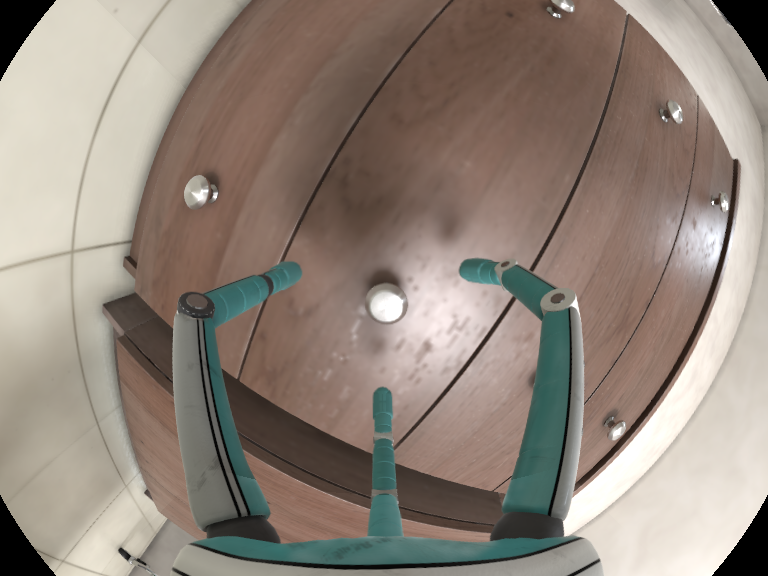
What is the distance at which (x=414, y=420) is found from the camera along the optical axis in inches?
10.31

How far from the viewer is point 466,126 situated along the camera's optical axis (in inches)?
7.54

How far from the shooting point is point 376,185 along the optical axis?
0.21 m

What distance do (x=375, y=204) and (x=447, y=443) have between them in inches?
10.74

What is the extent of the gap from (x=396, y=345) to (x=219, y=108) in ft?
1.03

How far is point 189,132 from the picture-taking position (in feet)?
0.67

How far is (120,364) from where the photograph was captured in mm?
246

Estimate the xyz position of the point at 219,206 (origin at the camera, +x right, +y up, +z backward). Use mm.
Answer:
(-168, 83, -224)

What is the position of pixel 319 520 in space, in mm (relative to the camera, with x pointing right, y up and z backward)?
(-96, -348, -276)

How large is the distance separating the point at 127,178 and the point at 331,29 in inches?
12.78

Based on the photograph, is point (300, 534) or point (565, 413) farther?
point (300, 534)

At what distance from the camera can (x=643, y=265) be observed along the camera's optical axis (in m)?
0.20

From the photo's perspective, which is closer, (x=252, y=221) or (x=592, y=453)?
(x=252, y=221)

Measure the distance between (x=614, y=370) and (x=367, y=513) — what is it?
372 mm

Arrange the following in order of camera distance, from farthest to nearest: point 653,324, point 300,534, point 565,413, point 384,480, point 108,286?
point 300,534 > point 108,286 > point 653,324 > point 384,480 > point 565,413

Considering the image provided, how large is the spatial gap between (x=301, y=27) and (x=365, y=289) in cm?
29.5

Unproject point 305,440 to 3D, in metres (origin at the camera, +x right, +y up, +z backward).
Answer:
(-0.110, -0.214, -0.315)

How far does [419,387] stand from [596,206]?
0.855 feet

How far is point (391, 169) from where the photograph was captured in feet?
0.68

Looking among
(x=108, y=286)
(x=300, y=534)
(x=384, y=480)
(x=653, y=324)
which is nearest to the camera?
(x=384, y=480)

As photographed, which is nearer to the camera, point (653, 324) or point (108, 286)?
point (653, 324)

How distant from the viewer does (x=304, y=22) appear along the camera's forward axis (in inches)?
6.68

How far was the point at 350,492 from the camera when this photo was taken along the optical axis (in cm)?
27.0
